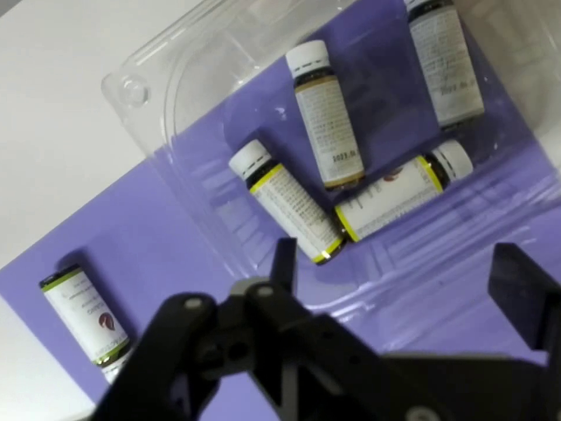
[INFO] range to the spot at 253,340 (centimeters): 12
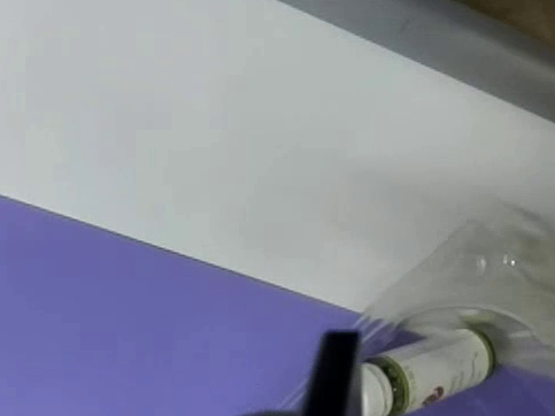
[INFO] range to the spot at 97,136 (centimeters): 36
